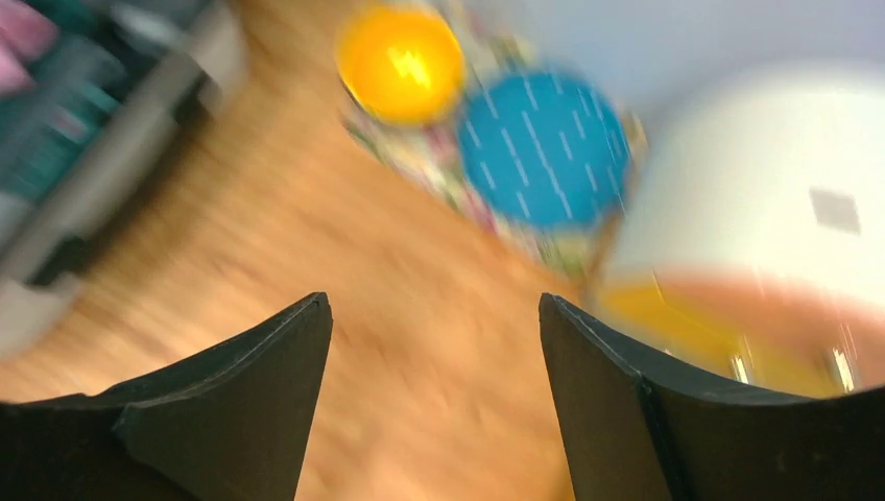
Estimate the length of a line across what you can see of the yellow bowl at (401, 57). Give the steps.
True span ≈ 11.7 cm
Edge pixels: (338, 65), (463, 65)
Apparent span = 463 - 338 = 125 px
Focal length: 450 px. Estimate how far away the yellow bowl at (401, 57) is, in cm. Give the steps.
Depth = focal length × true span / apparent span = 450 × 11.7 / 125 = 42.1 cm
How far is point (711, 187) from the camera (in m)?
0.325
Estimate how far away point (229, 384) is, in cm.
7.7
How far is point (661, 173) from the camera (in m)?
0.397
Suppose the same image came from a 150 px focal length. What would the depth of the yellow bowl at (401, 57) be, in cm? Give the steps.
Depth = focal length × true span / apparent span = 150 × 11.7 / 125 = 14.0 cm
